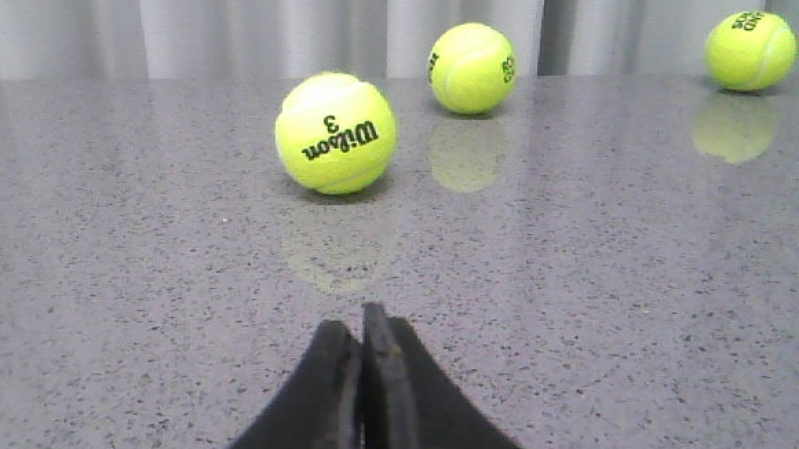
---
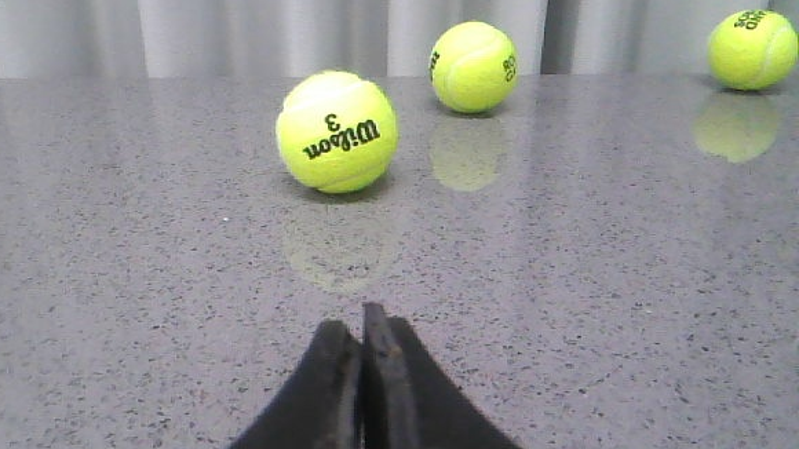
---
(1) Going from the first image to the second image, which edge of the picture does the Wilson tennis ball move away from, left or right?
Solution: Left.
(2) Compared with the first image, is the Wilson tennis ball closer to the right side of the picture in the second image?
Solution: Yes.
